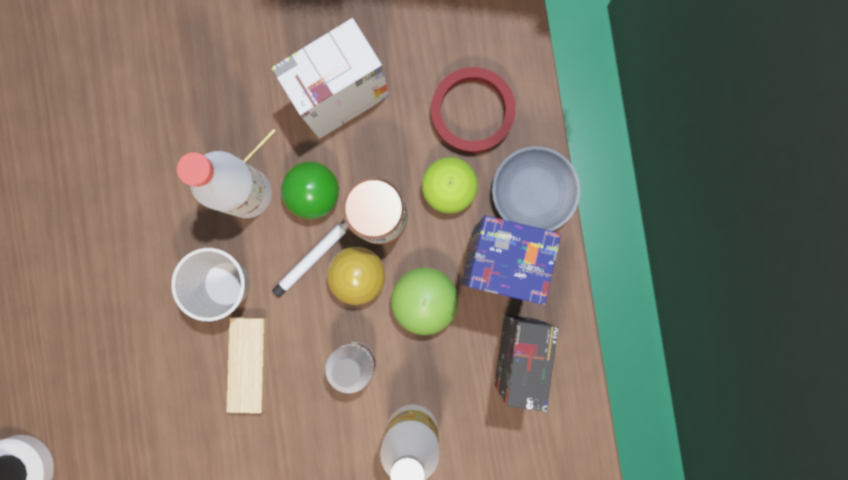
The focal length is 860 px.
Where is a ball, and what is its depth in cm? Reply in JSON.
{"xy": [310, 190], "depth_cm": 96.2}
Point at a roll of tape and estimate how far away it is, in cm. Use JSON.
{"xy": [477, 77], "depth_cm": 101.1}
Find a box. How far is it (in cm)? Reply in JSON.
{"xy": [525, 362], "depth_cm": 85.2}
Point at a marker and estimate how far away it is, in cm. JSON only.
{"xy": [310, 259], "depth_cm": 101.2}
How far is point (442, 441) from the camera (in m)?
1.01
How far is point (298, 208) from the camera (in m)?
0.97
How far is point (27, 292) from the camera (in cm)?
102.6
